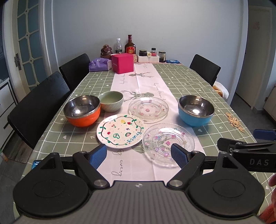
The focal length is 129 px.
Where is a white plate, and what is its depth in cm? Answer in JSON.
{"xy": [120, 133], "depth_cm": 38.3}
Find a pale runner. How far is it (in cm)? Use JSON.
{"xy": [146, 81], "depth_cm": 72.1}
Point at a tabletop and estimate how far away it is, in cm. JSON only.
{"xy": [181, 81], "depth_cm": 73.2}
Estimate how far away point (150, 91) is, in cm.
61.3
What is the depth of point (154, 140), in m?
0.366
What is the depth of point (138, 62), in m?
1.064
